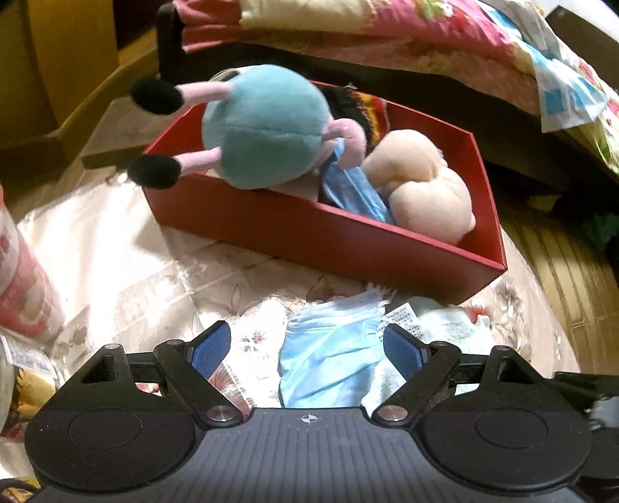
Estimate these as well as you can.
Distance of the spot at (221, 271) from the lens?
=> about 22.3 cm
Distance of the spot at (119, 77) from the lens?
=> about 61.3 cm
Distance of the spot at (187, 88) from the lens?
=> about 10.0 cm
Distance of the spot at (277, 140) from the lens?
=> about 13.3 cm
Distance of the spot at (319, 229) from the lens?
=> about 19.3 cm
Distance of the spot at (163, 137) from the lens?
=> about 19.7 cm
